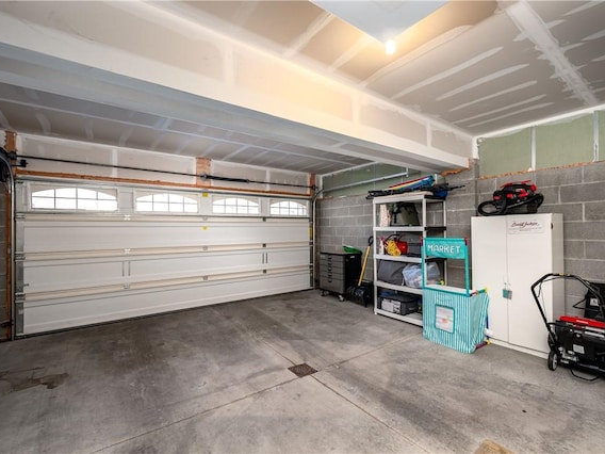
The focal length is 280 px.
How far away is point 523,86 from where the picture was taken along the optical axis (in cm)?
258

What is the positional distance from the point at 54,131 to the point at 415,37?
445 cm

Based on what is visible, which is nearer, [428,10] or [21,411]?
[428,10]

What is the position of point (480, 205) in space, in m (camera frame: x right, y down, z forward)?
(2.25, -0.27, 3.53)

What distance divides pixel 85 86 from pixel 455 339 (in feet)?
13.8

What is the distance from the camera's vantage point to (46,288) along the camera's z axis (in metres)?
3.90

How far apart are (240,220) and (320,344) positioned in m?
3.12

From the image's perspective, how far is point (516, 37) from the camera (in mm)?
1918

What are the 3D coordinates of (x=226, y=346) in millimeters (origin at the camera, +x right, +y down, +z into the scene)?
(-946, 1487, 3434)

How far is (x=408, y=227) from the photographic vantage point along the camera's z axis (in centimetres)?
422

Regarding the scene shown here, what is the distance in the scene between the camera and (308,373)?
276 cm

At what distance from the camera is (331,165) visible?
5.76 m

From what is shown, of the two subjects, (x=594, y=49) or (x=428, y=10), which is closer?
(x=428, y=10)

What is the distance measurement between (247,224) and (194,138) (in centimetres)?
221

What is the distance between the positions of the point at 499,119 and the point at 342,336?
10.9ft

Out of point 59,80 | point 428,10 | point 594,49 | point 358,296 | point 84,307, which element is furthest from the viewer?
point 358,296

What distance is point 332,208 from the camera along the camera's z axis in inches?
253

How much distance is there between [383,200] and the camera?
14.8ft

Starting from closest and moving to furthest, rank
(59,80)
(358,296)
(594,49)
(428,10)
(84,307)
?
(428,10) < (59,80) < (594,49) < (84,307) < (358,296)

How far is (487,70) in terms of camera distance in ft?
7.60

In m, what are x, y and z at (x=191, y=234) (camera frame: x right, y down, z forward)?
(-2.06, 0.15, 5.11)

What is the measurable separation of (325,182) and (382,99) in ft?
12.6

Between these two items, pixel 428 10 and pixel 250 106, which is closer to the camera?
pixel 428 10
